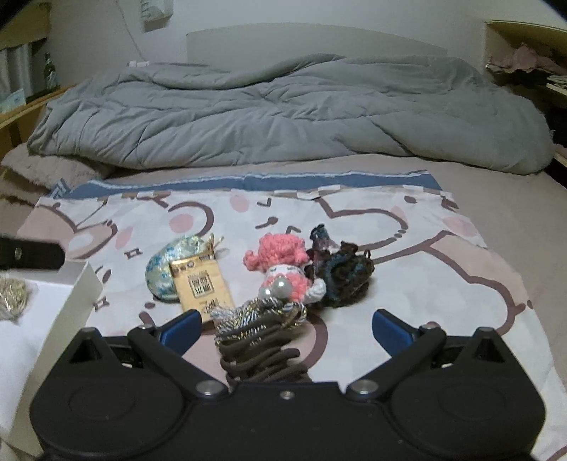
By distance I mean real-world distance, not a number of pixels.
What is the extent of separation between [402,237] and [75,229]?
604 millimetres

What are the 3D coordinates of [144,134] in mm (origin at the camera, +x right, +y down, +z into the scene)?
(-377, -292, 568)

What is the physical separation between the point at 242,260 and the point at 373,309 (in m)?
0.18

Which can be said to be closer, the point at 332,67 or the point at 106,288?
the point at 106,288

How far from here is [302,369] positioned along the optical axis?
201 mm

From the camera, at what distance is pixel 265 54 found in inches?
33.49

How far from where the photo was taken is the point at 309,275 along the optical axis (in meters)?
0.29

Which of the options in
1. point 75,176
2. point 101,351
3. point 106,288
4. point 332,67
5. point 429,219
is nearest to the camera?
point 101,351

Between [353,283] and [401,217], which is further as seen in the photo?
[401,217]

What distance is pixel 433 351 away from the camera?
0.233 feet

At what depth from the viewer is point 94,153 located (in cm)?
53.4

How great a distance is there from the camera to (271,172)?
558 millimetres

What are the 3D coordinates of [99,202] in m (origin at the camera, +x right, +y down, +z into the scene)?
(-0.406, -0.094, 0.455)

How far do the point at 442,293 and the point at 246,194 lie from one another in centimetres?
33.9

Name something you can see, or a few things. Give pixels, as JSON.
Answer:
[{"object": "hair ties", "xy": [262, 340]}]

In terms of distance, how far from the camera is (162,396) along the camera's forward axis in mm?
48

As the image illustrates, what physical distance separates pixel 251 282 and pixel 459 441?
0.979 feet

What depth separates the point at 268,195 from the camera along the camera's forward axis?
44.6 cm
